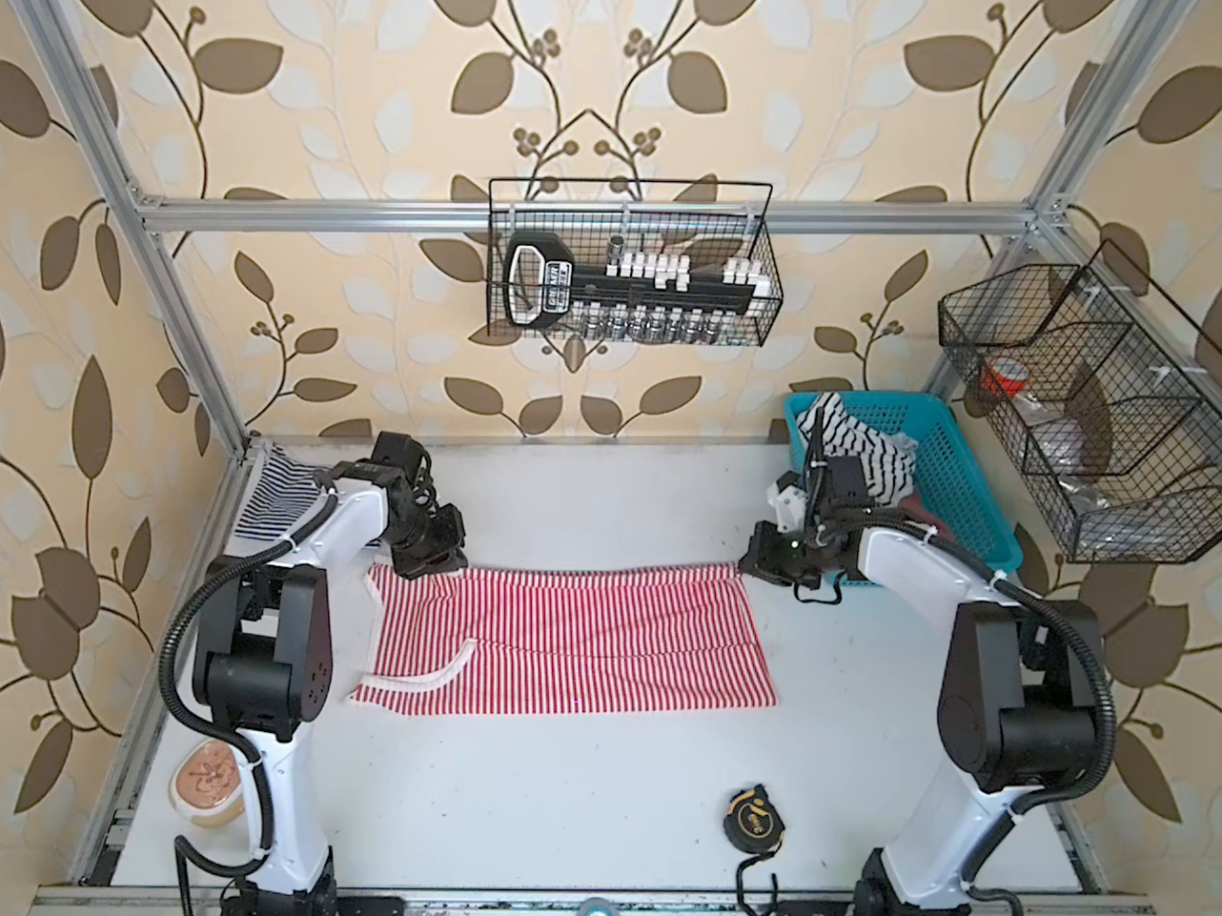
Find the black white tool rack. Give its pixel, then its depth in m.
(628, 295), 0.851 m
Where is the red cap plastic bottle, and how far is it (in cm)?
(1049, 425), 71.5 cm
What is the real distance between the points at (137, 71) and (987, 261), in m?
1.138
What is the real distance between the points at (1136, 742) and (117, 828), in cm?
120.0
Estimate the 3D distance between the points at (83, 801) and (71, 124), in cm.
81.8
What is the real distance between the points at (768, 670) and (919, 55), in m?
0.762
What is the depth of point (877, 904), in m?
0.667
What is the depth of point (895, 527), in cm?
68.5
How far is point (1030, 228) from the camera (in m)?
0.927
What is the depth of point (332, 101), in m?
0.843
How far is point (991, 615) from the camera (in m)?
0.513
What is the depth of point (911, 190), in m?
0.923
